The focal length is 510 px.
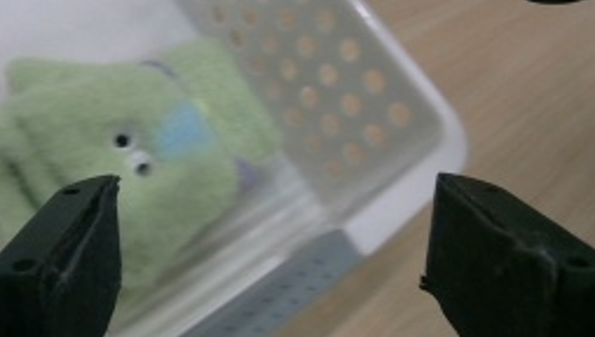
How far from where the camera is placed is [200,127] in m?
0.17

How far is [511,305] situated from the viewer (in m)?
0.08

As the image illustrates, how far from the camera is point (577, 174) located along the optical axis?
0.33 meters

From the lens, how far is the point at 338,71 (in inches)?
7.97

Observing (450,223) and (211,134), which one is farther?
(211,134)

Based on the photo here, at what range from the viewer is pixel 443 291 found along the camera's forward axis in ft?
0.32

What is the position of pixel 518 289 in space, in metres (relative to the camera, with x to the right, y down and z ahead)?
(0.031, 0.017, 0.076)

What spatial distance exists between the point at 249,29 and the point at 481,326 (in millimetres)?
175

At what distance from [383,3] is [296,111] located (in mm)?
133

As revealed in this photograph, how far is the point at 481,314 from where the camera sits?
0.09 meters

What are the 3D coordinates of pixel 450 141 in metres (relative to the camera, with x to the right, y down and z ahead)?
(0.049, -0.009, 0.173)

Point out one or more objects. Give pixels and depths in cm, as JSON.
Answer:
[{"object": "toy", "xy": [101, 141], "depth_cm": 14.8}]

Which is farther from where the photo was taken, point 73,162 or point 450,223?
point 73,162

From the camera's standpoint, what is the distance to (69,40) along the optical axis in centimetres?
22.3

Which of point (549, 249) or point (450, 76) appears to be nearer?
point (549, 249)

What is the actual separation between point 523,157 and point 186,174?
225 mm

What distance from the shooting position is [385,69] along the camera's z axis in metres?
0.19

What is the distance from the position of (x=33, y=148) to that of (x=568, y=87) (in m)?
0.34
